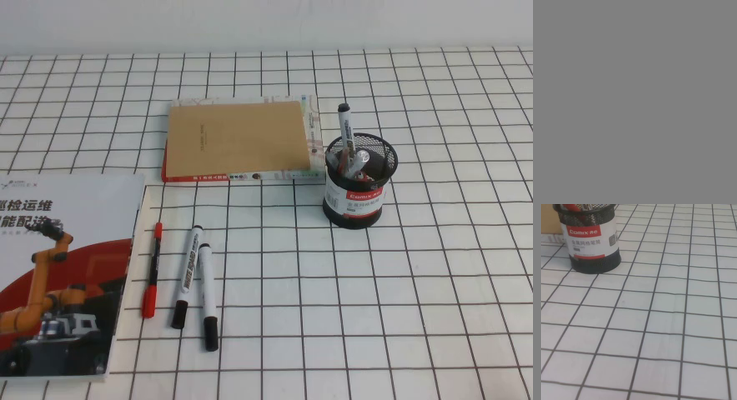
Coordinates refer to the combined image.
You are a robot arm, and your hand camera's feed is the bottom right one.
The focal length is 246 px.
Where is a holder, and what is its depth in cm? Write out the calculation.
Pixel: (591, 240)
Edge pixels: (565, 239), (617, 235)
Span in the image = √((617 - 565)² + (239 - 235)²) = 52 px
True span ≈ 7.6 cm
Distance = focal length × true span / span in the image = 246 × 7.6 / 52 = 36.0 cm
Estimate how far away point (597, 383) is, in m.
0.25
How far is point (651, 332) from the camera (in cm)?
29.8
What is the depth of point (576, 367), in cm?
26.1
